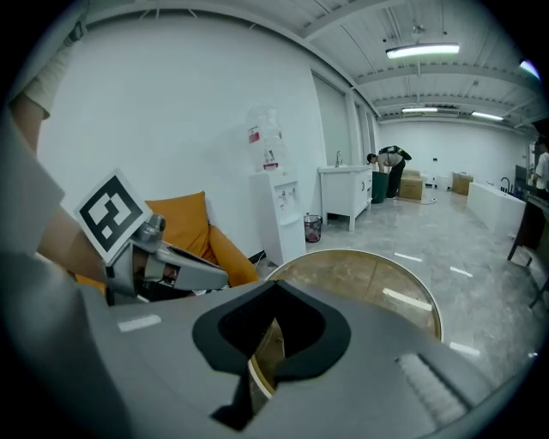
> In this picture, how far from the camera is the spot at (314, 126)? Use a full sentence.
The distance from the camera to the spot at (314, 126) is 4.7 feet.
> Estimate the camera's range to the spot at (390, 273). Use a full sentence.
The depth of the spot at (390, 273) is 1.3 feet.
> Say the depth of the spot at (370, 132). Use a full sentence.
The spot at (370, 132) appears at a camera distance of 10.0 feet.
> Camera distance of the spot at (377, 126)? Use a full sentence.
The depth of the spot at (377, 126) is 10.9 feet.
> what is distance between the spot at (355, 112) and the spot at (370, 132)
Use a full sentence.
A string stretched from the spot at (355, 112) to the spot at (370, 132) would measure 4.4 feet.
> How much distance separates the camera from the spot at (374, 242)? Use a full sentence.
The spot at (374, 242) sits 3.9 feet from the camera.
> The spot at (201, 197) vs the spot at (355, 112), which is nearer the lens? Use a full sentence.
Between the spot at (201, 197) and the spot at (355, 112), the lens is nearest to the spot at (201, 197).
